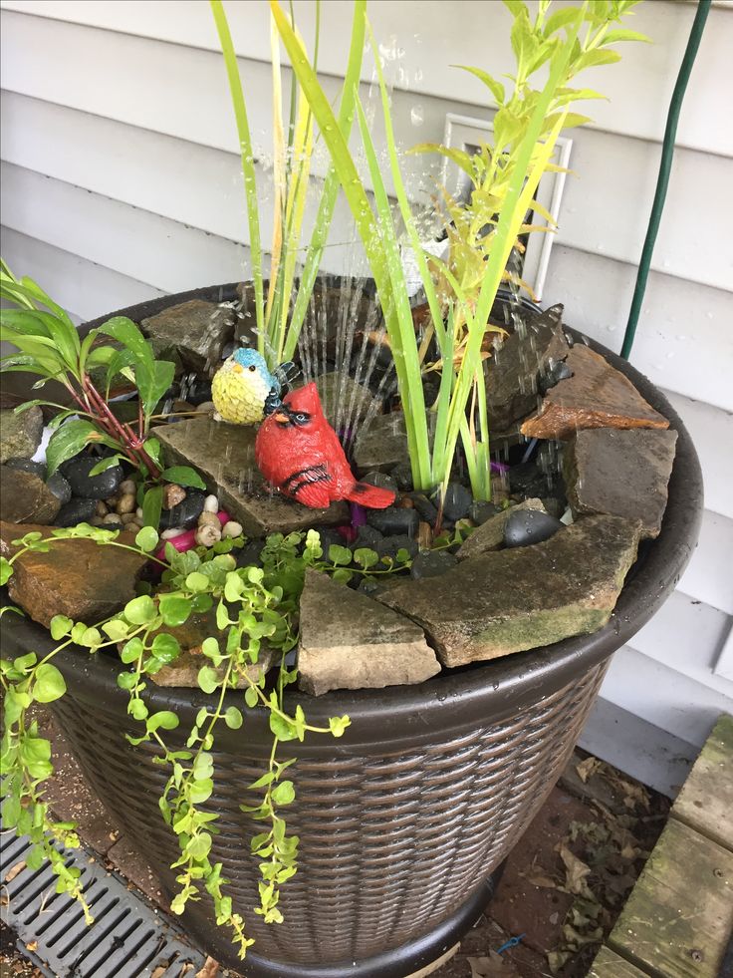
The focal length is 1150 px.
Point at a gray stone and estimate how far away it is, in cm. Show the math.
Position in the image: (524, 592)
Edges: (422, 626), (635, 554)
Size in the image = sqrt((635 - 422)^2 + (626 - 554)^2) = 225 px
Actual size ≈ 13.9 cm
Depth = focal length * actual size / size in the image = 1150 * 13.9 / 225 = 71.0 cm
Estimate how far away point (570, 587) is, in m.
0.708
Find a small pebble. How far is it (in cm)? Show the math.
Position in the image: (530, 527)
Edges: (504, 532), (560, 521)
Size in the image = sqrt((560 - 504)^2 + (532 - 521)^2) = 57 px
Actual size ≈ 3.8 cm
Depth = focal length * actual size / size in the image = 1150 * 3.8 / 57 = 76.7 cm
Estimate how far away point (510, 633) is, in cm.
69.0
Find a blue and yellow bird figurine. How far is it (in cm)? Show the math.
Position in the image: (244, 388)
Edges: (236, 424), (254, 350)
Size in the image = sqrt((254 - 236)^2 + (424 - 350)^2) = 76 px
Actual size ≈ 5.7 cm
Depth = focal length * actual size / size in the image = 1150 * 5.7 / 76 = 86.2 cm
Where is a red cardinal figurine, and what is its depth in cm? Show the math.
Position in the image: (310, 457)
Edges: (271, 414), (370, 508)
Size in the image = sqrt((370 - 271)^2 + (508 - 414)^2) = 137 px
Actual size ≈ 9.7 cm
Depth = focal length * actual size / size in the image = 1150 * 9.7 / 137 = 81.4 cm
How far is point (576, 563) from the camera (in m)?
0.727
